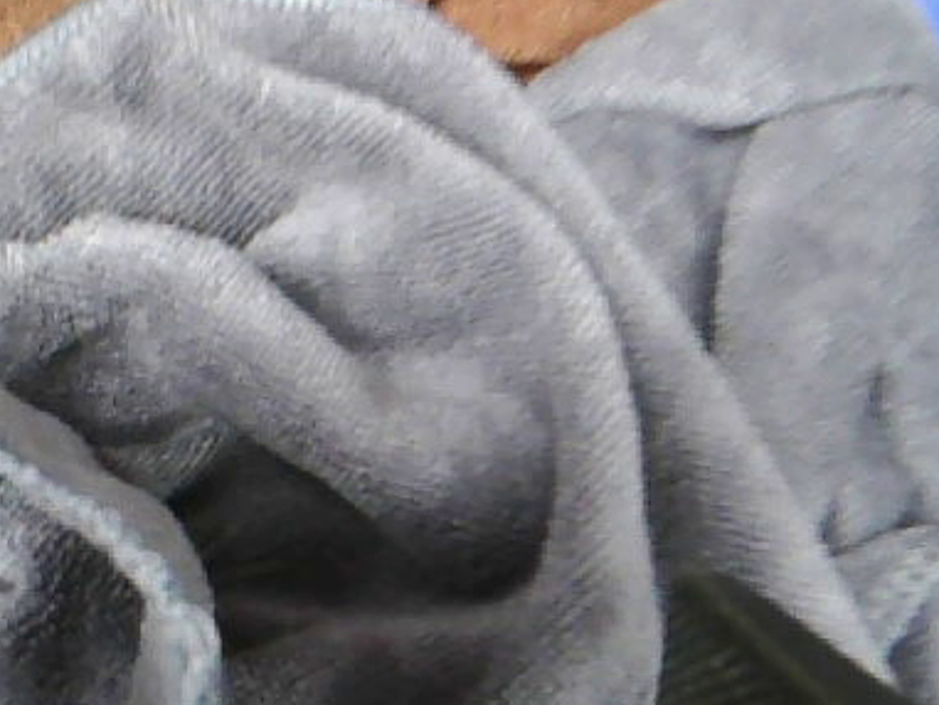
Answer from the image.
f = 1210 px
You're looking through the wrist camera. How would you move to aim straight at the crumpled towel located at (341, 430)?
right: 0.5 centimetres, then up: 0.6 centimetres
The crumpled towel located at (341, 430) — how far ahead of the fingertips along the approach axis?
4.2 centimetres
